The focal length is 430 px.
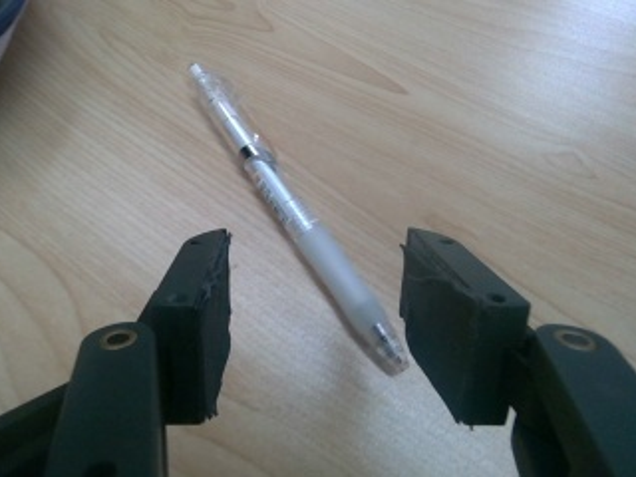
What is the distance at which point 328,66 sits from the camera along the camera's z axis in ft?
0.66

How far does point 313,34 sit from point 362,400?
0.546ft

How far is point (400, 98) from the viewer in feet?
0.64

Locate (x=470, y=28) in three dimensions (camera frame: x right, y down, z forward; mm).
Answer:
(75, -104, 221)

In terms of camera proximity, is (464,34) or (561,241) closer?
(561,241)

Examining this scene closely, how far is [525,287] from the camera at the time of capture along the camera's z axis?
161mm

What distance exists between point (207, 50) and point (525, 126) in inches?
5.77

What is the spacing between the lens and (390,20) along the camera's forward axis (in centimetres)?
21.8

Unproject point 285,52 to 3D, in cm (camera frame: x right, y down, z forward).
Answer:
(-1.6, -8.7, 20.2)

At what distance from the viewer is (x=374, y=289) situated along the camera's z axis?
154mm

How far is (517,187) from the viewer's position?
0.590 ft

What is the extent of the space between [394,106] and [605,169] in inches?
3.53

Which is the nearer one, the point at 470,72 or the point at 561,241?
the point at 561,241

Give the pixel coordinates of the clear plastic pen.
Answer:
(297, 213)

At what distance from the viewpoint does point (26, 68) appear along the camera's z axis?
18.3 centimetres

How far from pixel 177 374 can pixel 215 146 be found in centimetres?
12.2

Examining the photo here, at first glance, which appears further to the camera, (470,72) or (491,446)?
(470,72)

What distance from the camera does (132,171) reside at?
16.5 centimetres
